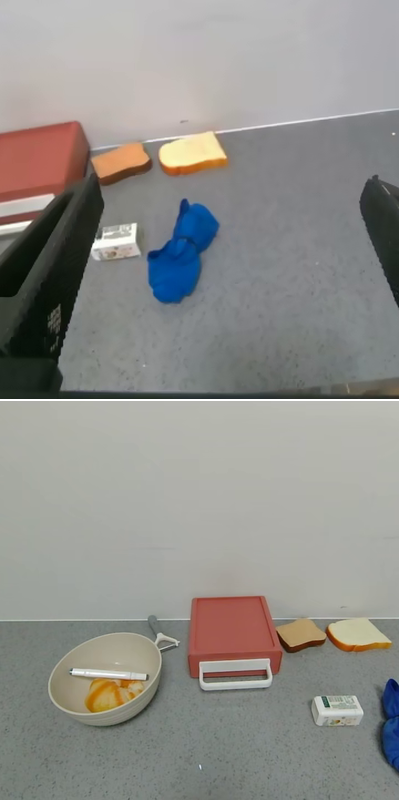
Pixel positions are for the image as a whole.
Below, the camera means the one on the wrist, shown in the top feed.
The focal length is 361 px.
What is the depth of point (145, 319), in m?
0.514
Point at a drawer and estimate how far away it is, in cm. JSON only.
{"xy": [29, 166], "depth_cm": 68.7}
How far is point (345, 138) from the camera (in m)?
0.766
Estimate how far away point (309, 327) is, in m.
0.479
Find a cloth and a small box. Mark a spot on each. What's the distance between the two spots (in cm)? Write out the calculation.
Cloth: at (181, 250), depth ≈ 52.6 cm
Small box: at (114, 242), depth ≈ 57.0 cm
Offset across the image ≈ 10.8 cm
Depth offset = 57.0 − 52.6 = 4.4 cm
Total distance = √(offset across the image² + depth offset²) = √(10.8² + 4.4²) = 11.7 cm
